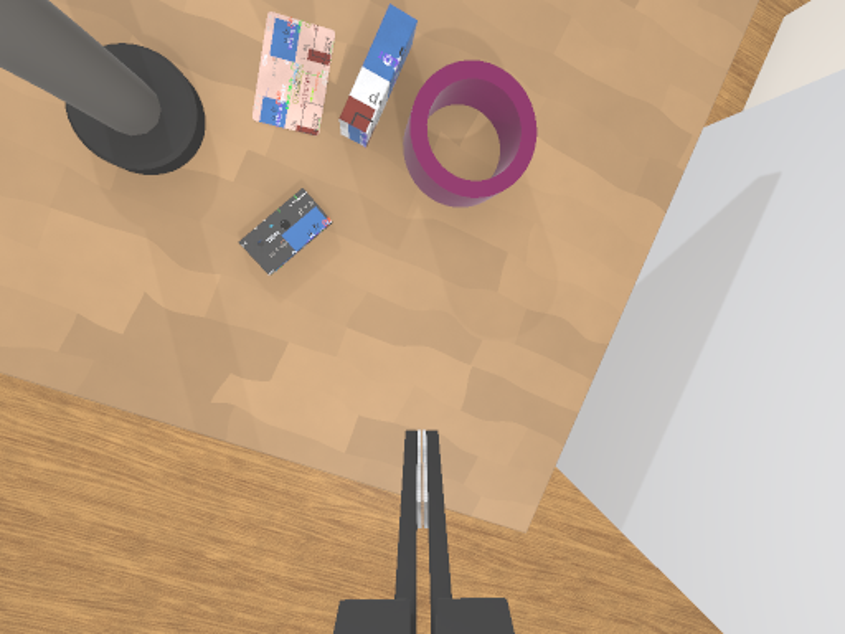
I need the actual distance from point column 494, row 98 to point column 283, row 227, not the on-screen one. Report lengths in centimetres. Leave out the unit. 20.5
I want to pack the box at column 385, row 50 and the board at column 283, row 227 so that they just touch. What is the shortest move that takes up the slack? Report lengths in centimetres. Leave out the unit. 5.7
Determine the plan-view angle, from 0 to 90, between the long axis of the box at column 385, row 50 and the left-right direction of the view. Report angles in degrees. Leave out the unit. 65
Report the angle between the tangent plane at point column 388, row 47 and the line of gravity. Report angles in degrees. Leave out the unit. 90
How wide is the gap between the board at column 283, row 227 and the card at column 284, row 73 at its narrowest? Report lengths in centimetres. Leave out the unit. 4.6
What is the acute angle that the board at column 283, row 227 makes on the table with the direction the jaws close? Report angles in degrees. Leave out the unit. 40
